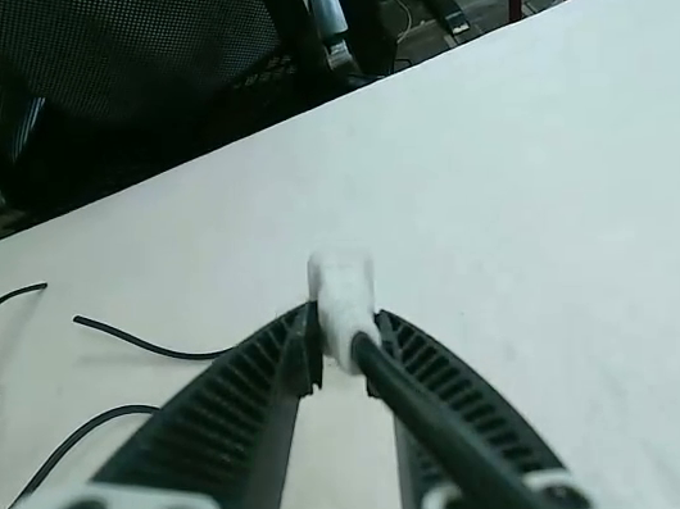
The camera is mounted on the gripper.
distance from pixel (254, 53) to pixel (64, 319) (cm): 30.2
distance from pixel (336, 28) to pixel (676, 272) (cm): 43.0
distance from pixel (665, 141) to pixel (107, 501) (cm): 31.5
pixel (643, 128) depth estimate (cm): 31.1
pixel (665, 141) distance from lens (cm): 30.2
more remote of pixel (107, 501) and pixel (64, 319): pixel (64, 319)
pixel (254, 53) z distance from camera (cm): 54.7
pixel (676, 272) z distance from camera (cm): 26.3
